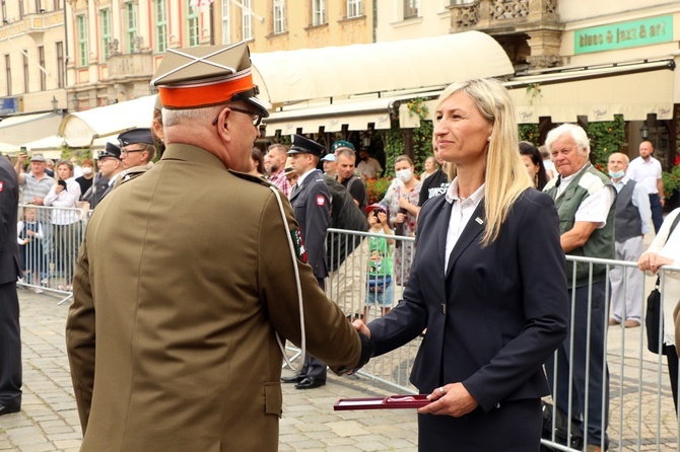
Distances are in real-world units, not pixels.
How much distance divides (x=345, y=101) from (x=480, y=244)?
22755mm

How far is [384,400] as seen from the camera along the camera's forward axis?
315cm

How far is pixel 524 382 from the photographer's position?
10.6ft

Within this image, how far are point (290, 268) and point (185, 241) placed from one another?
309 millimetres

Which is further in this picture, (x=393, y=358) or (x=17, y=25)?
(x=17, y=25)

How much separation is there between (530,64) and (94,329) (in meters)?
23.7

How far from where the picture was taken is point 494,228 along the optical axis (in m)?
3.25

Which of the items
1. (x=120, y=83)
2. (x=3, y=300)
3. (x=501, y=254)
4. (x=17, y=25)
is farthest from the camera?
(x=17, y=25)

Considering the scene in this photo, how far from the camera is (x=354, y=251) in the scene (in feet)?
27.8

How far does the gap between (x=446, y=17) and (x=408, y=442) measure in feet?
75.6

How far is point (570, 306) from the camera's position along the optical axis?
620cm

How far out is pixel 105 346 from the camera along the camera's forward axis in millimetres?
2775

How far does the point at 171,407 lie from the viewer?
104 inches

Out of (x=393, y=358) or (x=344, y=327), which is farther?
(x=393, y=358)

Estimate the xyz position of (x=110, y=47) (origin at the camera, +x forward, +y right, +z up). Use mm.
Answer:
(47625, -11289, 8797)

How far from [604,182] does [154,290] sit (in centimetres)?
432

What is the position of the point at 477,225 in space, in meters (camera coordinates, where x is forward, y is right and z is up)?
(3.31, 0.47, 0.00)

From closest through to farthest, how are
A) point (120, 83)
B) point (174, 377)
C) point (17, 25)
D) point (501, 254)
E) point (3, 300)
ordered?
1. point (174, 377)
2. point (501, 254)
3. point (3, 300)
4. point (120, 83)
5. point (17, 25)

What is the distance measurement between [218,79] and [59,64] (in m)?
55.0

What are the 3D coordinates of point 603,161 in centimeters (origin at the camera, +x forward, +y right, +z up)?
(1938, 526, 129)

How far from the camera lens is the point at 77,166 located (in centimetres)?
2498

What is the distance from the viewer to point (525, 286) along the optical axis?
126 inches

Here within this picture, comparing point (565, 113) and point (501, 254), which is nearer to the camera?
point (501, 254)
